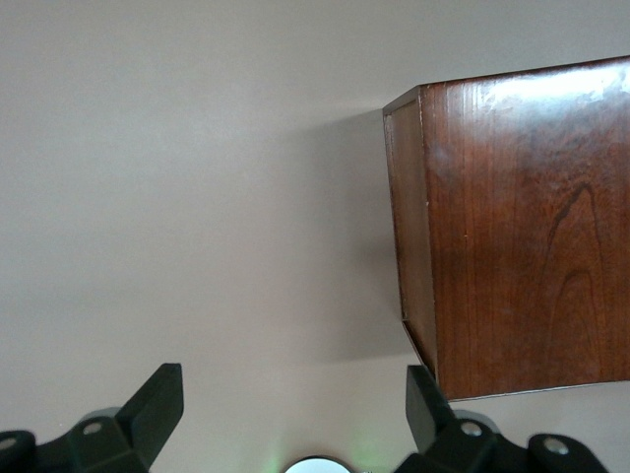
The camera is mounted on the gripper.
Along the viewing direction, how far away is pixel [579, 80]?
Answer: It's about 35.4 cm away.
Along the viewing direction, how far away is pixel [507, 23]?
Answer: It's about 53.5 cm away.
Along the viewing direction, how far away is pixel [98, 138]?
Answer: It's about 57.6 cm away.
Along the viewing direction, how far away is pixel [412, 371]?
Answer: It's about 14.6 cm away.
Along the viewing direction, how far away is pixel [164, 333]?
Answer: It's about 64.6 cm away.
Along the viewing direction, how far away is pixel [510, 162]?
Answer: It's about 37.1 cm away.
